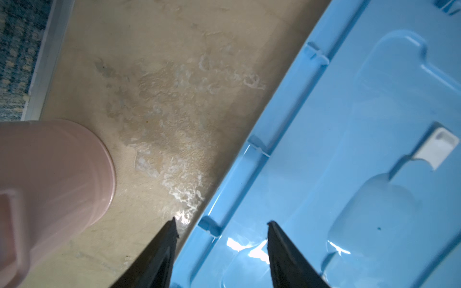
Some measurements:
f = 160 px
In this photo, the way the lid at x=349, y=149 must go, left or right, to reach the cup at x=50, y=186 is left.
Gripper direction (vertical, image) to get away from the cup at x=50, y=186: down.
